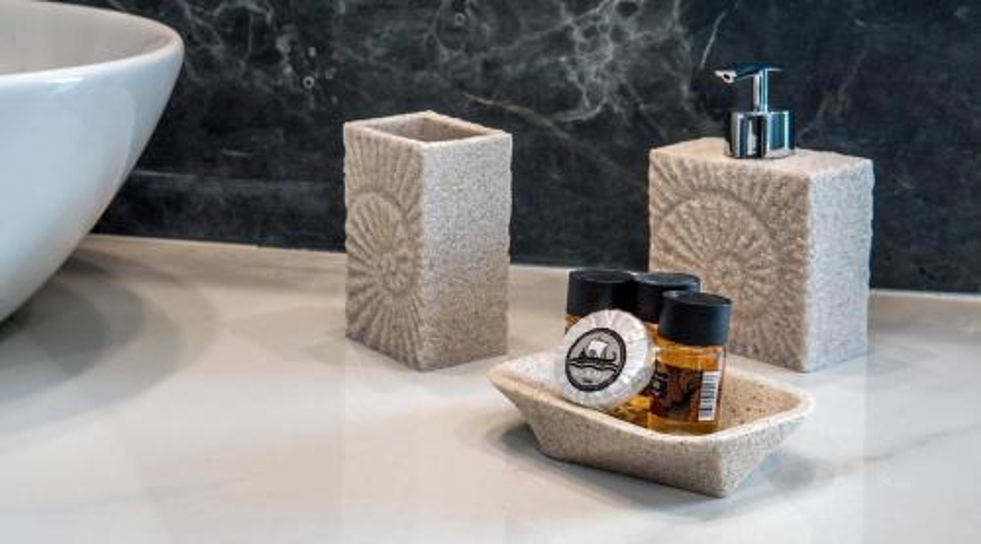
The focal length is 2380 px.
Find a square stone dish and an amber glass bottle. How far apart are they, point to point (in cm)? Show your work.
Square stone dish: pixel (646, 446), depth ≈ 93.2 cm
Amber glass bottle: pixel (650, 319), depth ≈ 97.9 cm
Gap across the image ≈ 4.9 cm
Depth gap = 97.9 − 93.2 = 4.7 cm
Straight-line distance = √(gap across the image² + depth gap²) = √(4.9² + 4.7²) = 6.8 cm
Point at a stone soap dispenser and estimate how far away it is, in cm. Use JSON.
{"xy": [768, 232], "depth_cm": 106.8}
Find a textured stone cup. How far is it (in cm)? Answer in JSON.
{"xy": [428, 238], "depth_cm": 106.0}
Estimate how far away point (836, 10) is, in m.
1.16
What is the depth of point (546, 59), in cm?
121.3
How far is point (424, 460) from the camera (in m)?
0.98
